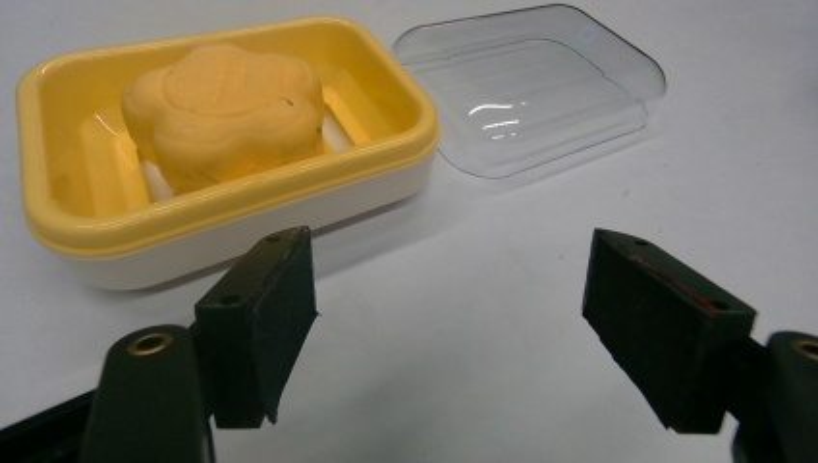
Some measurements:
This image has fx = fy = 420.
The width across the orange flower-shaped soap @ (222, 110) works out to 6.3 cm.
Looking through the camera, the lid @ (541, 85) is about 23.7 cm away.
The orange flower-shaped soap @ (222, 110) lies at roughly 12.7 cm from the camera.
